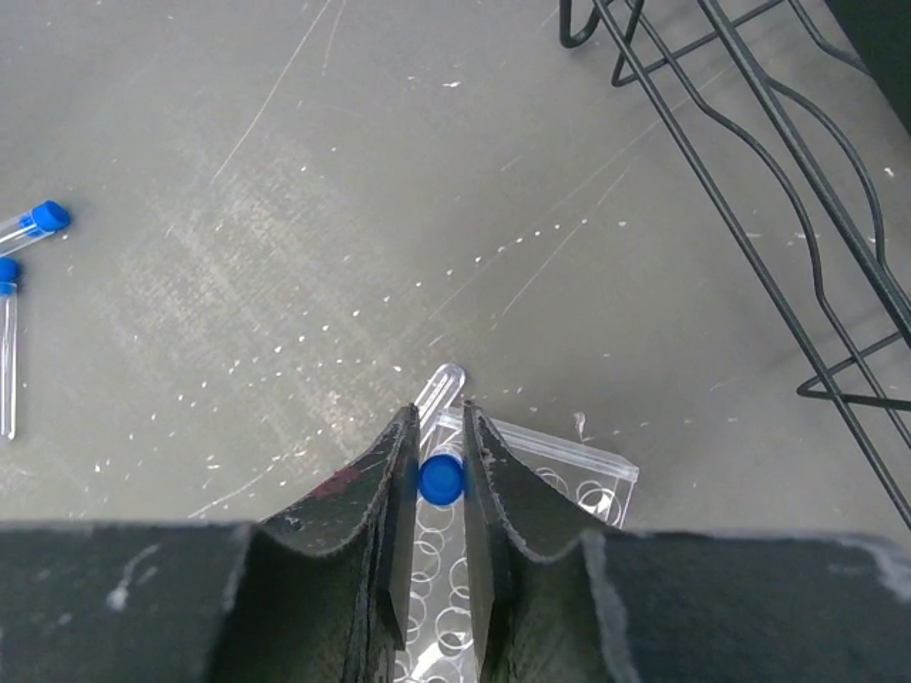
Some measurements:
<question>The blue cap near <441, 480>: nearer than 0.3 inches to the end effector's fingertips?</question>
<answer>No</answer>
